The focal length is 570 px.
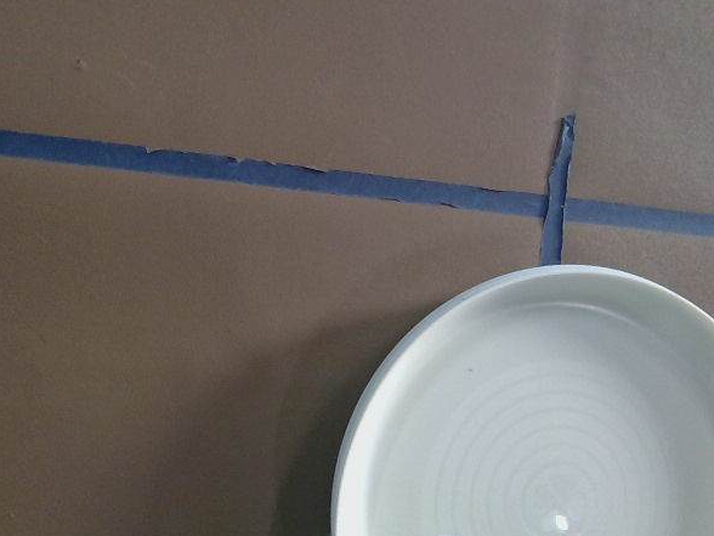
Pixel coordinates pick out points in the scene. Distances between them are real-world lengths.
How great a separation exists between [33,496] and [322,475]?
107mm

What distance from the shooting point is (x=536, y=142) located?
23.8 cm

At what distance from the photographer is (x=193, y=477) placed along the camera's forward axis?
216 millimetres

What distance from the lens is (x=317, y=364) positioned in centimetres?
22.3

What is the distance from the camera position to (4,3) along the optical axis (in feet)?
0.675

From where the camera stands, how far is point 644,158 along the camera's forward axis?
0.807 feet

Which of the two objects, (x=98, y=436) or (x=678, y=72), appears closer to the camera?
(x=98, y=436)

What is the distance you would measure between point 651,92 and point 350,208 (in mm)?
139

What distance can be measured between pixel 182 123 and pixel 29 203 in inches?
2.47

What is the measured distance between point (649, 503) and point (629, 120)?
0.157 m

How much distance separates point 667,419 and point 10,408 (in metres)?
0.250

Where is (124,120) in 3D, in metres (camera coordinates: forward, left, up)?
(0.212, 0.087, 0.055)

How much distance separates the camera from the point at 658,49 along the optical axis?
0.247m

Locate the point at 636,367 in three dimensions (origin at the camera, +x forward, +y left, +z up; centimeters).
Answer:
(22.5, -10.9, -3.9)

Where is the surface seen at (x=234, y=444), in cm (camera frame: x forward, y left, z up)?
(21.8, 4.7, -6.8)

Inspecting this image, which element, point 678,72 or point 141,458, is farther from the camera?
point 678,72

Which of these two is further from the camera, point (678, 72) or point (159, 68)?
point (678, 72)

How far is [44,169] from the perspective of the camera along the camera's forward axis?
0.208 meters

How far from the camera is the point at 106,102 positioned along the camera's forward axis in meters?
0.211

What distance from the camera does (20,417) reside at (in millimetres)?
206

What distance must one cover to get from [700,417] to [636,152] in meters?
0.110
